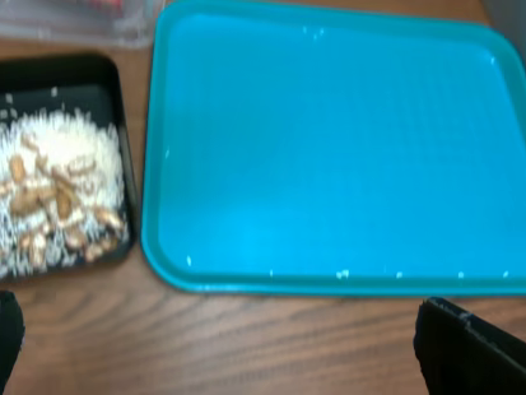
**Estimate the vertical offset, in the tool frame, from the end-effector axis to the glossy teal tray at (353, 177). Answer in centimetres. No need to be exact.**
Down 11 cm

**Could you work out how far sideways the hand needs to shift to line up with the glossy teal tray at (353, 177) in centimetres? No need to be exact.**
Right 13 cm

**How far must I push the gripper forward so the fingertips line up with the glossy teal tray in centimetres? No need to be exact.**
28 cm

